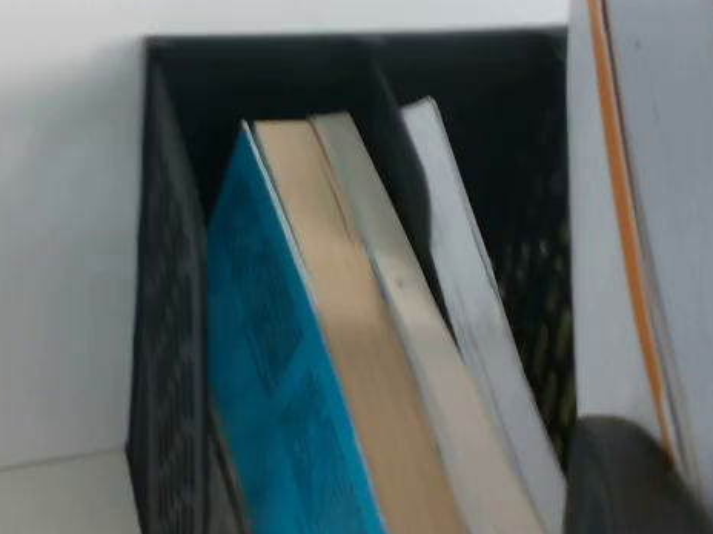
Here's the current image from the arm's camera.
dist the teal cover at pixel 286,385 to the thin pale book at pixel 469,307:
7.4 cm.
further back: the point at 6,505 or the point at 398,336:
The point at 6,505.
estimated depth of the thin pale book at pixel 469,307:
33.7 cm.
depth to the teal cover at pixel 286,385:
34.9 cm.
